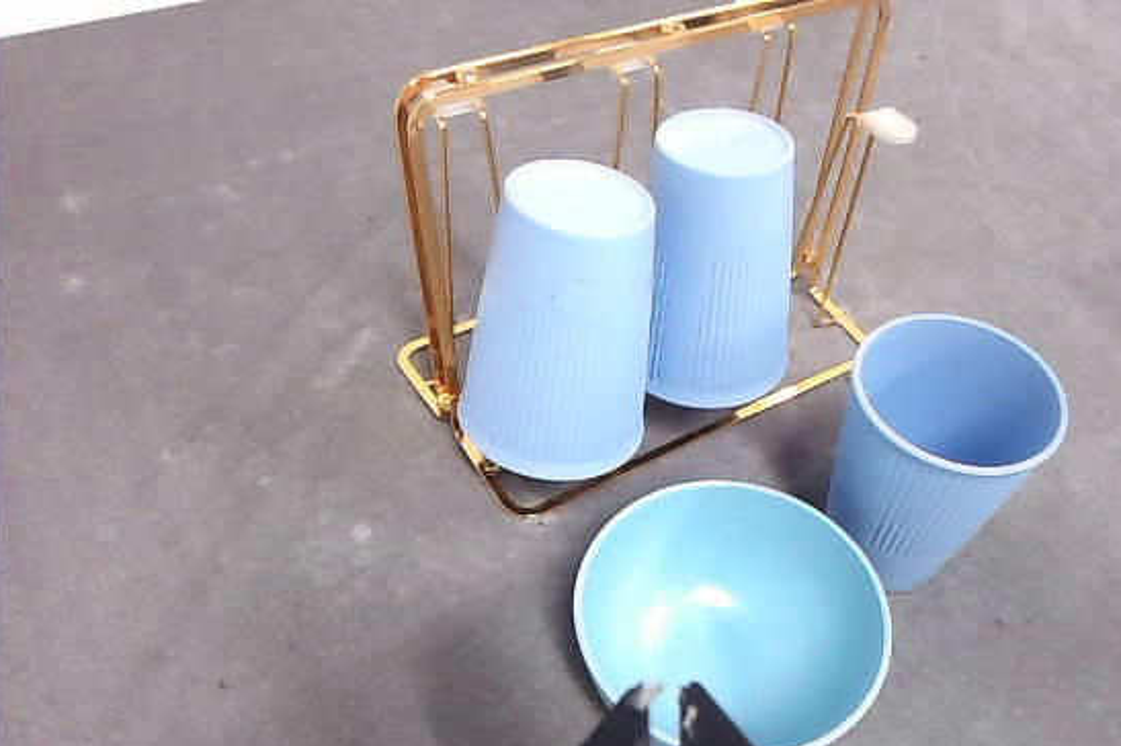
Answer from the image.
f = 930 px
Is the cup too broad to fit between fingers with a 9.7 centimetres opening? no
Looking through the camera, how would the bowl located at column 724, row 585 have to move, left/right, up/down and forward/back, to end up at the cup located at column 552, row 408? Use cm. left 7.1 centimetres, then up 7.4 centimetres, then back 3.3 centimetres
